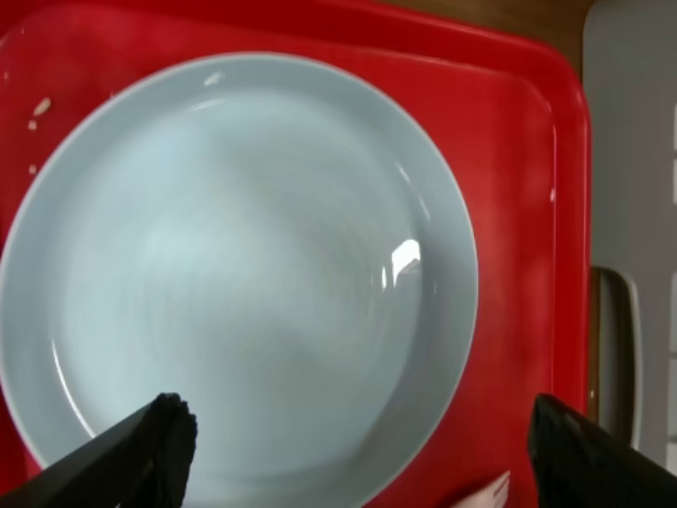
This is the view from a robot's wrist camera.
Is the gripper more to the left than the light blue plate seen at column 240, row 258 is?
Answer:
no
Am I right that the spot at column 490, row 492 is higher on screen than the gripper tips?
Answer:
No.
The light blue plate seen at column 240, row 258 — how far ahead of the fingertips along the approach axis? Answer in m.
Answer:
The approach depth from the fingertips to the light blue plate seen at column 240, row 258 is about 0.090m.
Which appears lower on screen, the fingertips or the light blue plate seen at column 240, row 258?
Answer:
The fingertips are lower in the frame.
